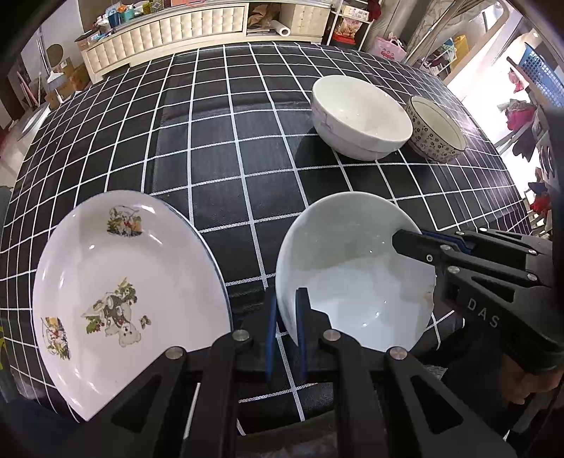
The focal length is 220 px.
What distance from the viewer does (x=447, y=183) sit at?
23.4cm

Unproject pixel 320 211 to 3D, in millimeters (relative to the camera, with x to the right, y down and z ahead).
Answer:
(22, -15, 129)

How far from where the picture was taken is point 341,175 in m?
0.20

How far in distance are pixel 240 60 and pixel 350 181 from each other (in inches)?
10.92

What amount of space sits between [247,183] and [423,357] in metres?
0.23

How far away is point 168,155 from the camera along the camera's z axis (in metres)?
0.18

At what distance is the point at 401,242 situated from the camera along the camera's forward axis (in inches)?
5.32

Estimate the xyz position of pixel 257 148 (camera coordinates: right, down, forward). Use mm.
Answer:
(-27, -86, 198)

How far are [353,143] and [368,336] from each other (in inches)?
6.08

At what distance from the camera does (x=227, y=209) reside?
0.17m

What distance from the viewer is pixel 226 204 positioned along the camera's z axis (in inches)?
6.84

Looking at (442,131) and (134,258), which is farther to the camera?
(442,131)

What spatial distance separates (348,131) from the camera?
0.515ft

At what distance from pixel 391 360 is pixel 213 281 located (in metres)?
0.09

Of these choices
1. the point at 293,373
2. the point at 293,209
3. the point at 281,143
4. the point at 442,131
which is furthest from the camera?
the point at 442,131

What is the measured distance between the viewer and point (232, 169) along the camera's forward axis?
0.609ft

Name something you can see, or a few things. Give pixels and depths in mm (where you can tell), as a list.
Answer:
- large white bowl (360, 116): 216 mm
- flower-patterned bowl (437, 130)
- white grid (218, 116): 208 mm

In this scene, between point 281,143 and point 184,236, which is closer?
point 184,236
